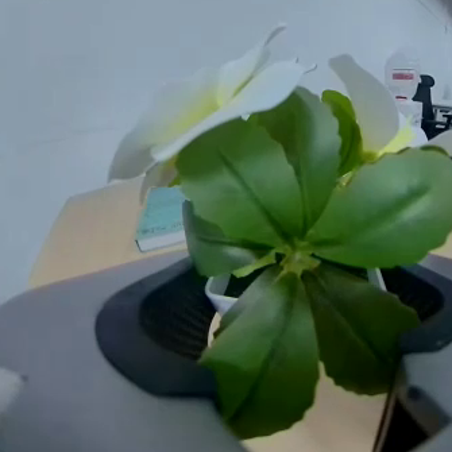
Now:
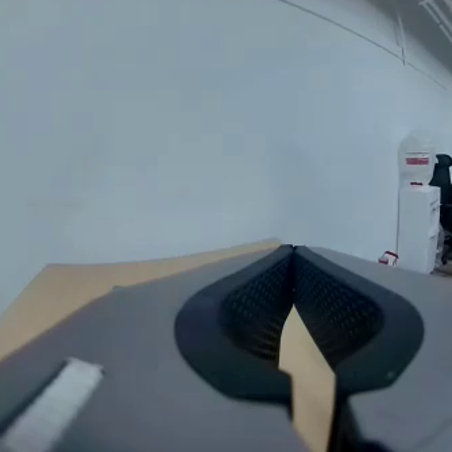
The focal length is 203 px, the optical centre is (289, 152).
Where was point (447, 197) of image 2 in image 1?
[427, 113]
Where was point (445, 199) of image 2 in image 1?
[426, 114]
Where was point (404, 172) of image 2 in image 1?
[390, 86]
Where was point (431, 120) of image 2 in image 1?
[416, 42]
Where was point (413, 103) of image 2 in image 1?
[401, 22]
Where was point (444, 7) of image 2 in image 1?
out of view
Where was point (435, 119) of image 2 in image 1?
[420, 41]
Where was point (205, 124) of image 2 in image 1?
[212, 32]
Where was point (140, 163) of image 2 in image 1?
[153, 74]
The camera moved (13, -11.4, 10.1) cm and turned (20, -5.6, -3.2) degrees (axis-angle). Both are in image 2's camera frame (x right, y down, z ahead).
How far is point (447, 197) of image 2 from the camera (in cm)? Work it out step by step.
Same point in image 1: (427, 113)
Lens distortion: too large to triangulate
Depth by eye ≈ 189.9 cm
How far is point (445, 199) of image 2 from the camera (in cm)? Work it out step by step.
Same point in image 1: (426, 114)
Lens distortion: too large to triangulate
Depth by eye ≈ 189.1 cm
